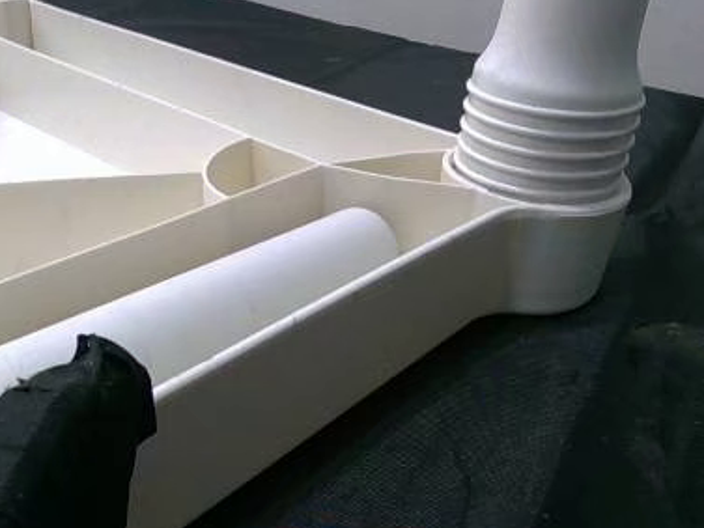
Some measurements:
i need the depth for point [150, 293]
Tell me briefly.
16.5 cm.
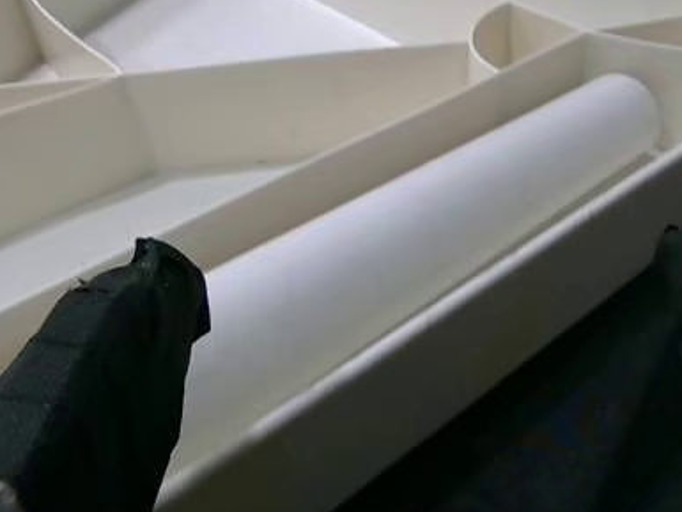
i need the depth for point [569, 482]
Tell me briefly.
13.5 cm.
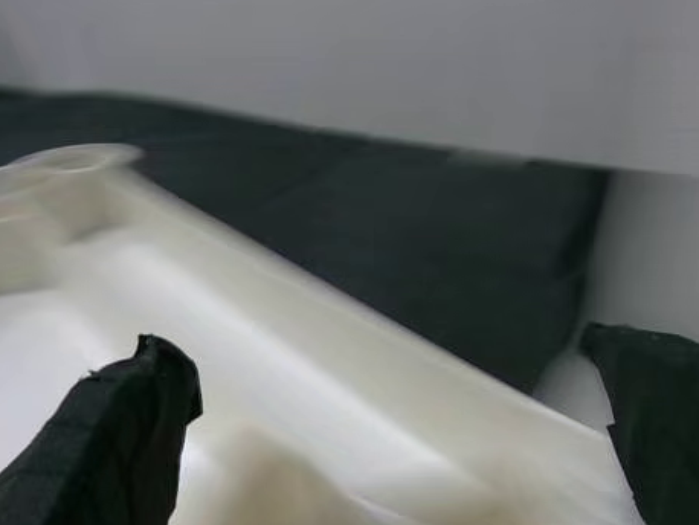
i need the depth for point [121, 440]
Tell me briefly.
7.3 cm.
